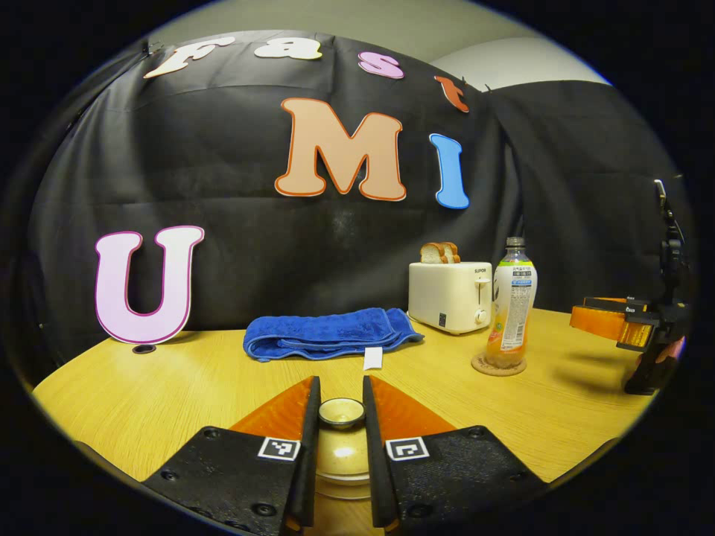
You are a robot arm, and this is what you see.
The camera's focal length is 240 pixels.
Prompt: What's the camera depth reading for point (x=351, y=89), in millimeters?
Response: 512 mm

Prompt: How do point (x=262, y=222) and point (x=453, y=234) compare, which is closer to the camera?
Response: point (x=262, y=222)

Prompt: Compute the depth of point (x=480, y=223) in camera coordinates. Report lengths in millimeters.
Response: 698 mm

Prompt: Tell me the distance between the camera and point (x=185, y=412). Report lengths in millimeters.
Response: 176 mm

Prompt: Could you tell me how far apart point (x=185, y=412) and point (x=453, y=234) really are, in millimeters?
Response: 769 mm

Prompt: Check if point (x=363, y=309) is closer to camera than point (x=286, y=406).
Response: no

Prompt: How far is point (x=286, y=406) to point (x=363, y=309), in millimeters?
Response: 518 mm

